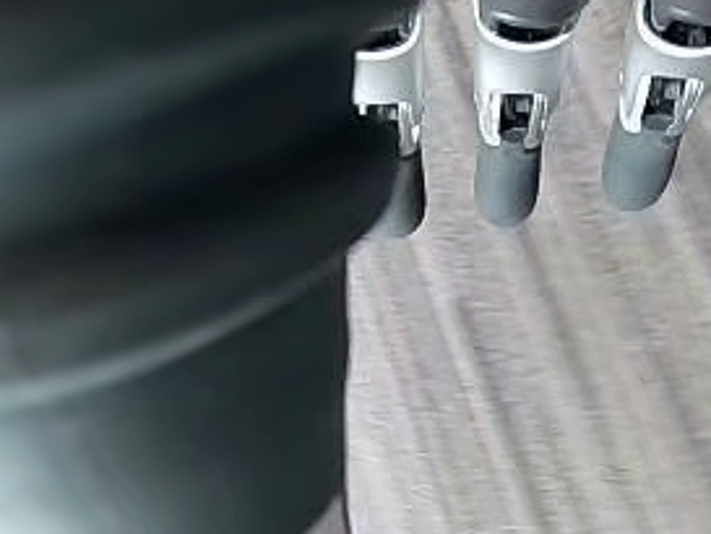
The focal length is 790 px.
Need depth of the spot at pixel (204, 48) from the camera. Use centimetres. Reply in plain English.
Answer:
The spot at pixel (204, 48) sits 5.4 cm from the camera.
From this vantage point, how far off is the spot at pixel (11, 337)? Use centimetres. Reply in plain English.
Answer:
The range from the camera to the spot at pixel (11, 337) is 5.2 cm.
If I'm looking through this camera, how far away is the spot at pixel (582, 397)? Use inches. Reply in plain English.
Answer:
The spot at pixel (582, 397) is at a depth of 22.9 in.
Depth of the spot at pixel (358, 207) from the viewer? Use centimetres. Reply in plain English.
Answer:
Measured from the camera, the spot at pixel (358, 207) is 6.7 cm away.
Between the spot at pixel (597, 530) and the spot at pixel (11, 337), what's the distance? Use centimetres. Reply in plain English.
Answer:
The actual distance between the spot at pixel (597, 530) and the spot at pixel (11, 337) is close to 58.7 cm.
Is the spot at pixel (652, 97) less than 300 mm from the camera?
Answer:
yes
